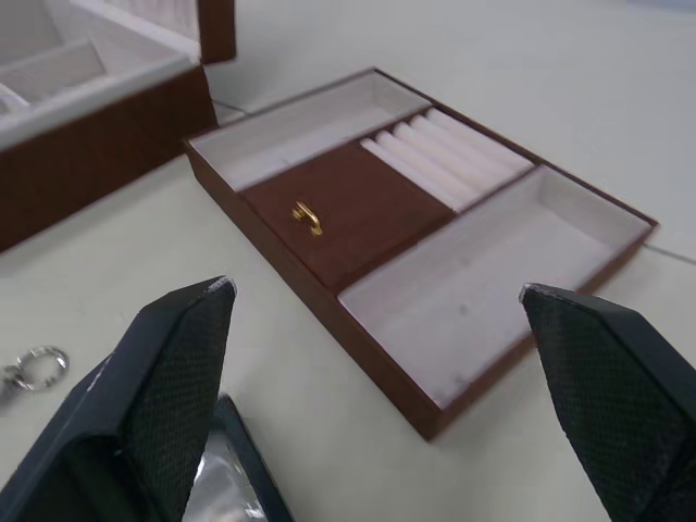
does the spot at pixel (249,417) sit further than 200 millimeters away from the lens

No

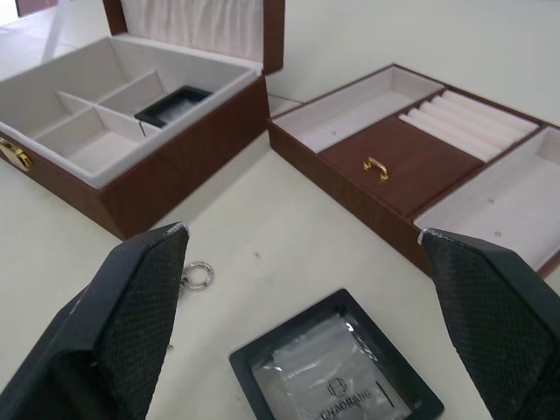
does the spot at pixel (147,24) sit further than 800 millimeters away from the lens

No

